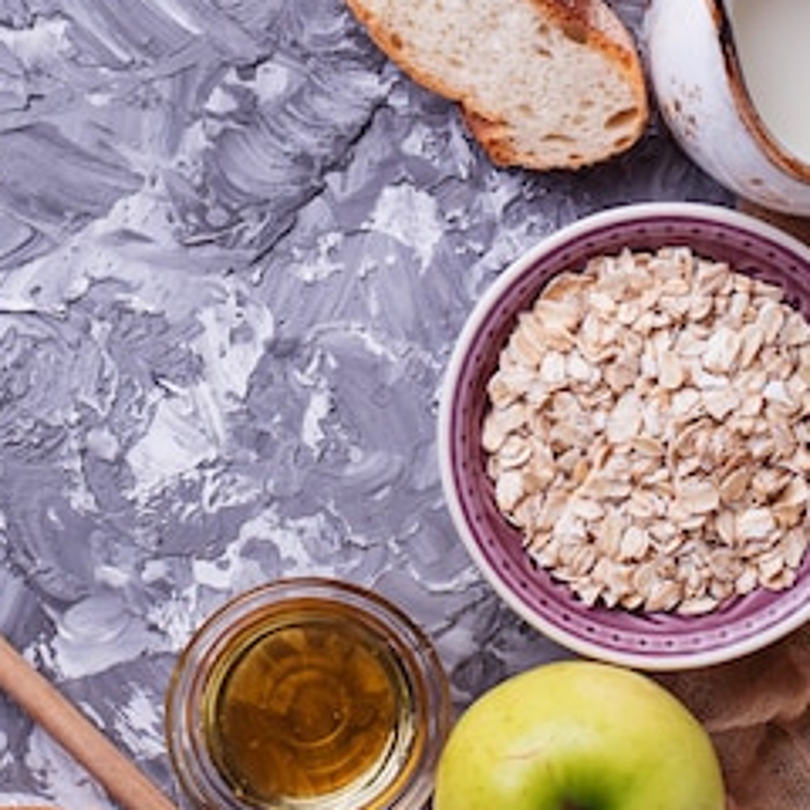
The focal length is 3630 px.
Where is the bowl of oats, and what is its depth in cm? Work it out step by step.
Location: (669, 433)
Opposite edges: (578, 653), (757, 221)
Size in the image = √((757 - 578)² + (653 - 221)²) = 468 px
Physical size ≈ 11.6 cm
Distance from the camera = focal length × physical size / size in the image = 3630 × 11.6 / 468 = 90.0 cm
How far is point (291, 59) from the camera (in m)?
0.929
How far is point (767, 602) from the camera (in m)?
0.901
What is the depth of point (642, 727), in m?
0.866
